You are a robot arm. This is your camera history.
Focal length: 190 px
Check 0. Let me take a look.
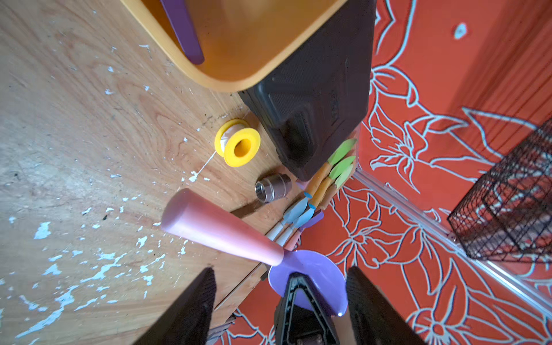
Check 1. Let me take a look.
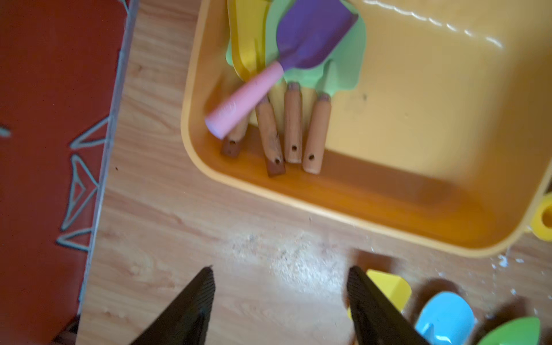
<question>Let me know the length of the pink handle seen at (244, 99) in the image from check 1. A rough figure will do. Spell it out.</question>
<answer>Ten centimetres</answer>
